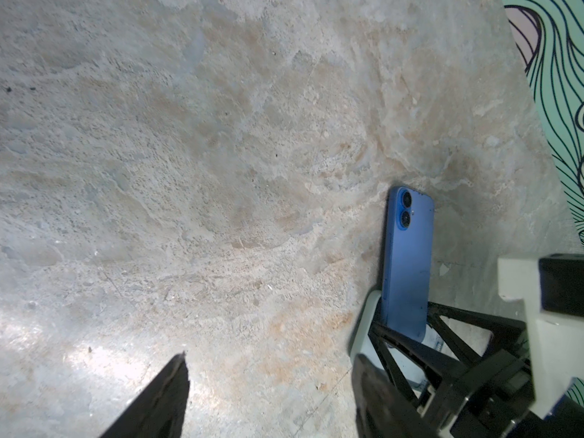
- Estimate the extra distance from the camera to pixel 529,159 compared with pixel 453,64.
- 0.129 metres
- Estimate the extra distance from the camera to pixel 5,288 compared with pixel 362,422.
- 0.026 metres
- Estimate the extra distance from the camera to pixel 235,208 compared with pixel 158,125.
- 0.030 metres
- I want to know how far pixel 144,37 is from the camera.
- 0.137 metres
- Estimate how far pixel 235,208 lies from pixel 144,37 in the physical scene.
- 0.108 metres
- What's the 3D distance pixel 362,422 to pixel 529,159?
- 0.515 metres
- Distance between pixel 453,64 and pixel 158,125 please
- 0.326 metres
